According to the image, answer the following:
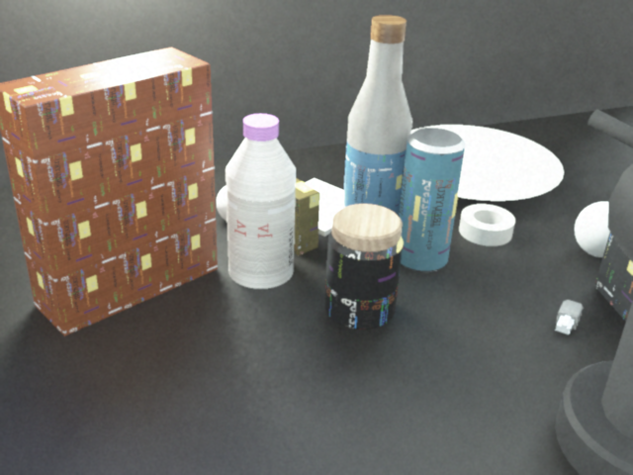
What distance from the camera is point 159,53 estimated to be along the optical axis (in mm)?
633

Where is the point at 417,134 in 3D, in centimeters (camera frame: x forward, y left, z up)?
(68.6, -9.3, 9.5)

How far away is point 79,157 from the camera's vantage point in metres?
0.57

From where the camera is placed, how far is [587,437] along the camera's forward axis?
505 millimetres

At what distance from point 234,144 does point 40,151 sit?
0.43 meters

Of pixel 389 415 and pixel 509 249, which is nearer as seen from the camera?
pixel 389 415

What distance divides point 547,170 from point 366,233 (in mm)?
392

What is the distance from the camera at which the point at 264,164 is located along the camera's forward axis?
2.106 ft

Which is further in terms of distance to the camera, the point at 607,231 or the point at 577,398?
the point at 607,231

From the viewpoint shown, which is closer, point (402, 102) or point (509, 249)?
point (402, 102)

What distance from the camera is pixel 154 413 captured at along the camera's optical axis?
0.56 meters

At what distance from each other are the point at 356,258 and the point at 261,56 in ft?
1.32

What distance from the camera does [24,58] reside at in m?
0.81

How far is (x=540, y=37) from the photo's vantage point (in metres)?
1.06

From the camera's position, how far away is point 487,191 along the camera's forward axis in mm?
877

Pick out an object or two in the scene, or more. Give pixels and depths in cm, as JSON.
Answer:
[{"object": "can", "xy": [429, 197], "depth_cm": 68.4}, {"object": "plug", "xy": [568, 316], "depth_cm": 65.8}]

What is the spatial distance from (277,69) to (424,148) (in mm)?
330

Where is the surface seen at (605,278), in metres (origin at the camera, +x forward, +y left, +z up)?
(0.702, -0.272, -0.039)
